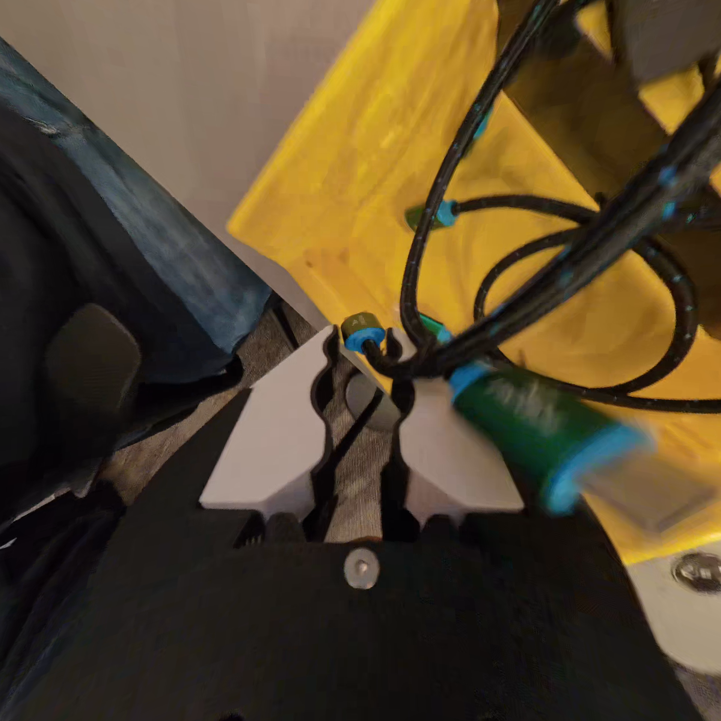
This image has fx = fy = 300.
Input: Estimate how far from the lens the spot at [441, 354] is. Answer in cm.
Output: I'd say 7.9 centimeters.
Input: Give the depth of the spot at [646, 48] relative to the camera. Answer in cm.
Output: 13.9 centimeters.
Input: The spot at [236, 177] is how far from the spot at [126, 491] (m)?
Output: Close to 2.044 meters.
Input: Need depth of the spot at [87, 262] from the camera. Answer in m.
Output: It's about 0.297 meters away.
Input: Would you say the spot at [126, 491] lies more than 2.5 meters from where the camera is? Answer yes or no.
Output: no
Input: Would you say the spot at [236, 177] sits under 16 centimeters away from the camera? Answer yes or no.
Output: no
